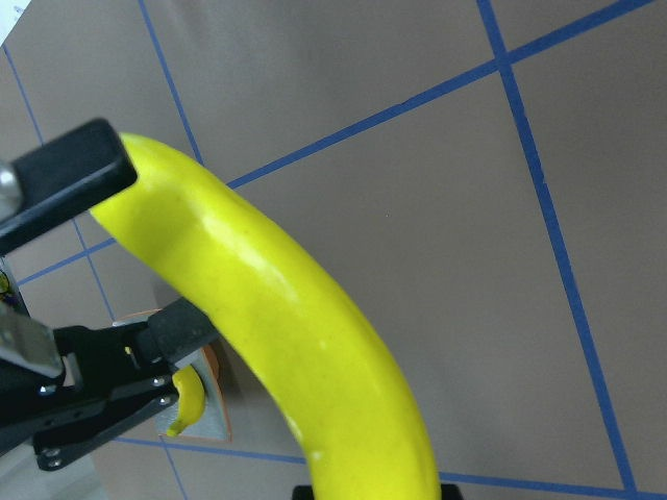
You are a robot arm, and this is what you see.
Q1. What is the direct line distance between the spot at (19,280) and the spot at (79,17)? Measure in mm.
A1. 715 mm

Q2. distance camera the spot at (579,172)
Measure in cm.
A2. 38 cm

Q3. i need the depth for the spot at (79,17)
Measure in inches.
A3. 28 in

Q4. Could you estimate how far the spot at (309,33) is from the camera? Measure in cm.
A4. 49 cm

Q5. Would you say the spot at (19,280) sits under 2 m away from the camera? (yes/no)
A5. Yes

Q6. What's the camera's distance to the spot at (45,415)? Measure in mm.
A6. 170 mm

